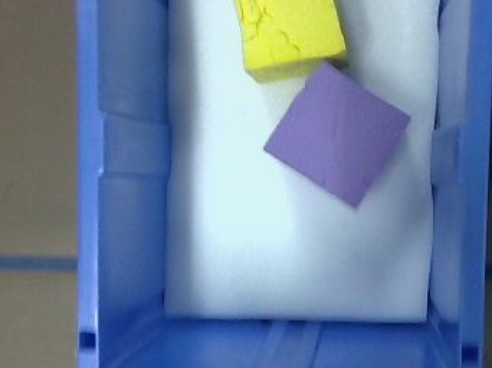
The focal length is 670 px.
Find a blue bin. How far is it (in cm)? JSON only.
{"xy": [141, 355], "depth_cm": 36.4}
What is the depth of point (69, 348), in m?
0.47
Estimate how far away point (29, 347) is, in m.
0.48
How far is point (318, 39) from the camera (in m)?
0.37
